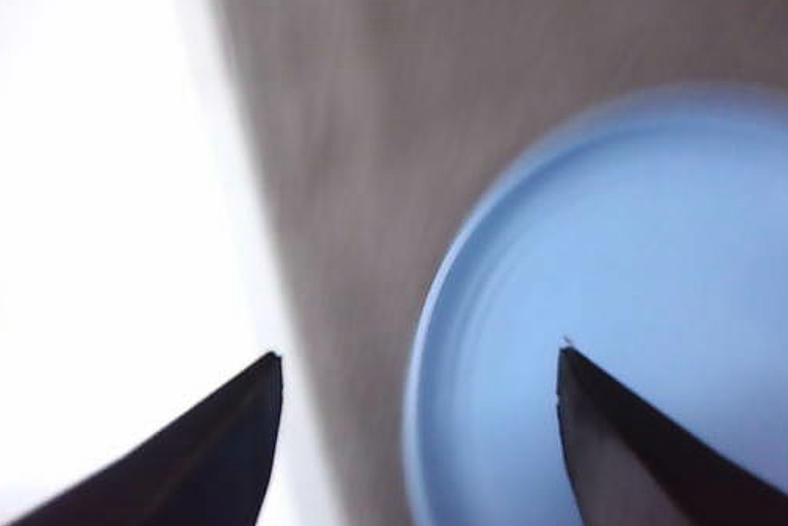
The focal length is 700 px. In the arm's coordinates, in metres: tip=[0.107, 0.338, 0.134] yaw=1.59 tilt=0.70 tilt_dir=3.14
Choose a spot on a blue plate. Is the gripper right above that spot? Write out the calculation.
Blue plate: pixel (710, 237)
Spot straight below the gripper: (413, 402)
Gap right in the image ≈ 0.102 m
Gap up in the image ≈ 0.057 m
Image right, in the arm's axes = (cos(yaw), sin(yaw)) = (cos(1.59), sin(1.59)) = (-0.019, 1.000)
Image up, in the arm's axes = (-sin(yaw), cos(yaw)) = (-1.000, -0.019)
Move = gap right × image right + gap up × image up = 0.102 × (-0.019, 1.000) + 0.057 × (-1.000, -0.019) = (-0.059, 0.101) m
New position = tip + move = (0.107, 0.338) + (-0.059, 0.101) = (0.048, 0.439) m
Length of the move = √((-0.059)² + 0.101²) = 0.117 m
Lined up (within 0.02 m)? 0.117 ≥ 0.02, so no
